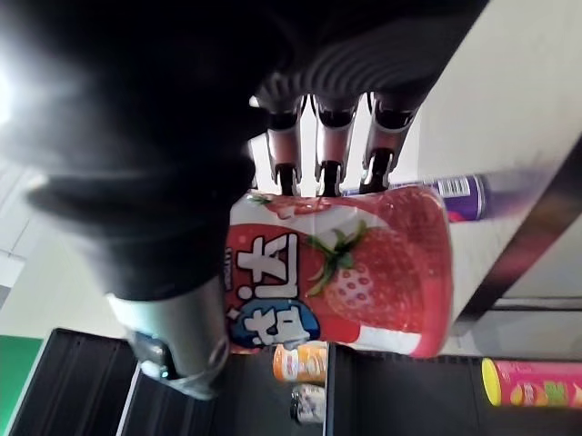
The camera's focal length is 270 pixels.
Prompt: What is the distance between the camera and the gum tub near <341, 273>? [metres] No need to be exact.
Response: 0.10 m from the camera.

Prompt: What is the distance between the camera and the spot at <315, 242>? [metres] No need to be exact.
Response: 0.10 m from the camera.

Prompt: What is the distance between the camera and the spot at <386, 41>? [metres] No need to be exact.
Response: 0.06 m from the camera.

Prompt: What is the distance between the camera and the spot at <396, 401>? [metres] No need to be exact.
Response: 0.66 m from the camera.

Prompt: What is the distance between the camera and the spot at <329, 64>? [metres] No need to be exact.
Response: 0.07 m from the camera.

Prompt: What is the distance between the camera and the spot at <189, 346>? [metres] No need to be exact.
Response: 0.08 m from the camera.

